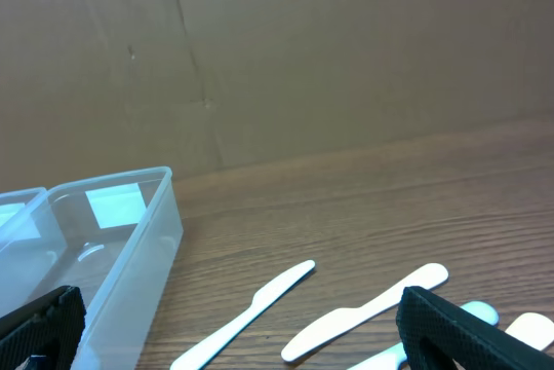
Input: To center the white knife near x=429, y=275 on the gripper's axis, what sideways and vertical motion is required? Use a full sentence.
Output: Aligning the claw with the white knife near x=429, y=275 in the gripper frame takes 181 millimetres to the right and 137 millimetres down.
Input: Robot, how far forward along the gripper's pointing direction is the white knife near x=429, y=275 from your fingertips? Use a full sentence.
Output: Moving straight along its axis, the tool tip reaches the level of the white knife near x=429, y=275 after 177 millimetres.
